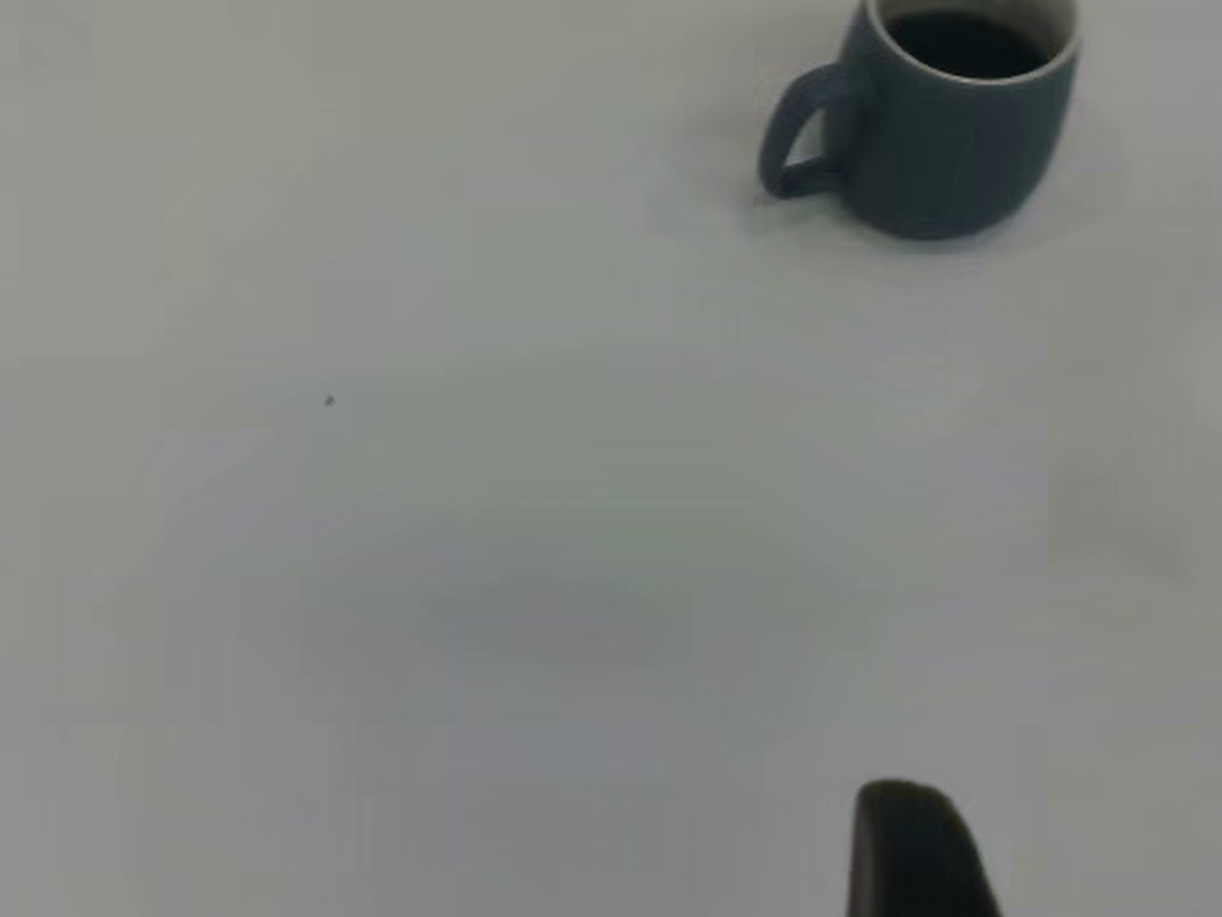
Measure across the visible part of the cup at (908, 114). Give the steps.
Real span ≈ 11.4 cm
Edge pixels: (772, 114), (1066, 114)
Apparent span = 1066 - 772 = 294 px
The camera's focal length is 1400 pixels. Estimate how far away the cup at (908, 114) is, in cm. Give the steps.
Depth = focal length · real span / apparent span = 1400 · 11.4 / 294 = 54.3 cm
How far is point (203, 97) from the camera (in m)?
0.61
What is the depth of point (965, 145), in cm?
52.8
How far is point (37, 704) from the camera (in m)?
0.50
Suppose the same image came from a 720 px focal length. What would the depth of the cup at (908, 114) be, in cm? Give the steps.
Depth = focal length · real span / apparent span = 720 · 11.4 / 294 = 27.9 cm
